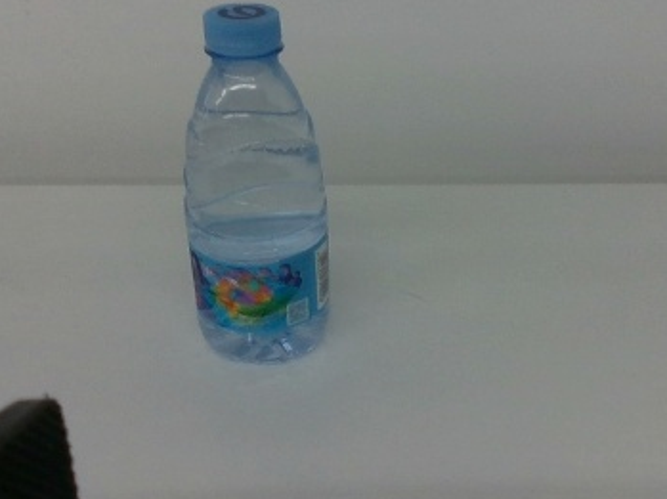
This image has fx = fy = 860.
- fingers to the bottle forward along the tool axis: 9.8 in.
- left/right shift for the bottle: 2.3 in left.
